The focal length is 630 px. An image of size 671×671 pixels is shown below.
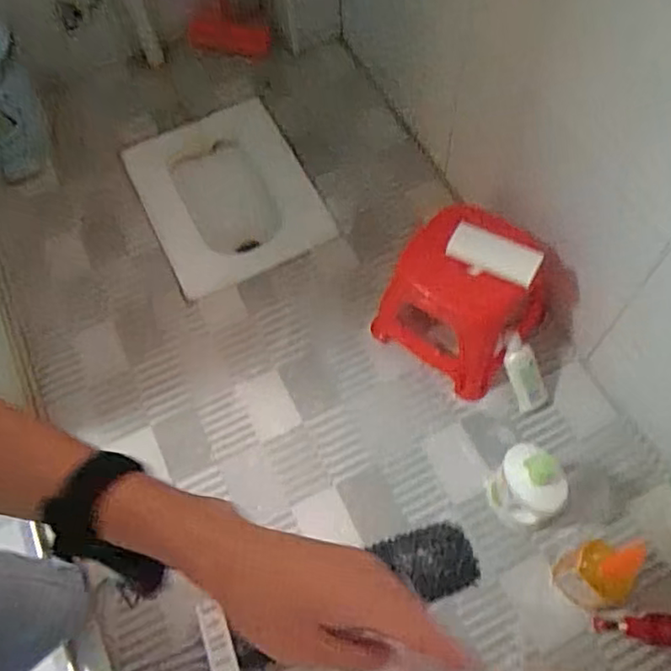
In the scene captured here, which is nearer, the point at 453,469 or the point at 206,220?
the point at 453,469

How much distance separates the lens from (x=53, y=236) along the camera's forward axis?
159.6cm

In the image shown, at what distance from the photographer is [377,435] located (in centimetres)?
135.0

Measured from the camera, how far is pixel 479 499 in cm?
124.6

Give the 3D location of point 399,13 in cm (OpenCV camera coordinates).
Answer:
(13.1, -66.5, 129.9)

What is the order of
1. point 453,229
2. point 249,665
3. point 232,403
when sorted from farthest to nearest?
point 232,403 → point 453,229 → point 249,665

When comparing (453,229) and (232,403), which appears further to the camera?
(232,403)

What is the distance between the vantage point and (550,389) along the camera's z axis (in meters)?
1.345

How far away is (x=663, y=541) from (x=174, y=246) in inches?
50.63

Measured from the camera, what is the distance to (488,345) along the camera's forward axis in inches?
50.81

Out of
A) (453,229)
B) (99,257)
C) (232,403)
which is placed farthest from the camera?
(99,257)

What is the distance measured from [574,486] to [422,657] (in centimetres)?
106.3

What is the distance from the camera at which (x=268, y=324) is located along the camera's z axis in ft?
4.921

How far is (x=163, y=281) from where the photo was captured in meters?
1.574

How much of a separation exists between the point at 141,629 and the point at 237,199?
115.9cm

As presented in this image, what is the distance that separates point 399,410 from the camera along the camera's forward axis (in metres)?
1.377

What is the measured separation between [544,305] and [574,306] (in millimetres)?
67

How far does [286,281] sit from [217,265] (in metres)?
0.189

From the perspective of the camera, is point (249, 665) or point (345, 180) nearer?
point (249, 665)

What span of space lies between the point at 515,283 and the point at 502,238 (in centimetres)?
9.2

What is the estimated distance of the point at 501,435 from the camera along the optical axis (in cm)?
133.9

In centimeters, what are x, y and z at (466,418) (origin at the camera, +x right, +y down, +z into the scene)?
(28.2, 17.9, 135.7)

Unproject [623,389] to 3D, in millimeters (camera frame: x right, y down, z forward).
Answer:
(597, 113, 1307)
